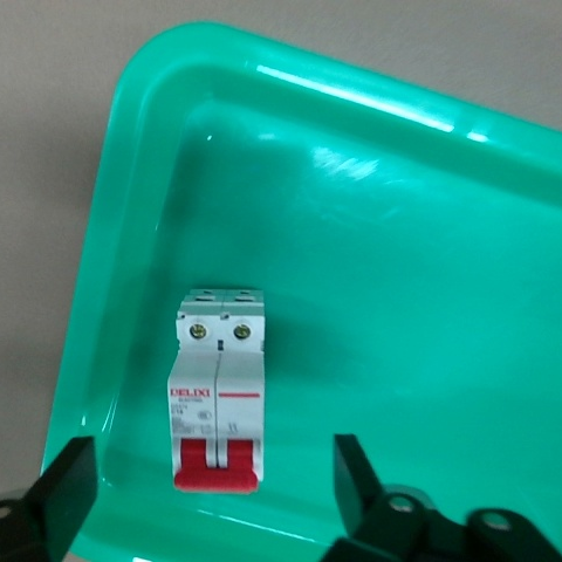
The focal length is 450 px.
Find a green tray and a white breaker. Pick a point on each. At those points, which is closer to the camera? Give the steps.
Green tray: at (392, 293), depth: about 21.8 cm
White breaker: at (219, 386), depth: about 16.7 cm
Compare the depths: 16.7 < 21.8
Closer to the camera: white breaker
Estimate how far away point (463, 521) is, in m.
0.25
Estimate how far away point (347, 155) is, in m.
0.20
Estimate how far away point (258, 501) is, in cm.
25.6
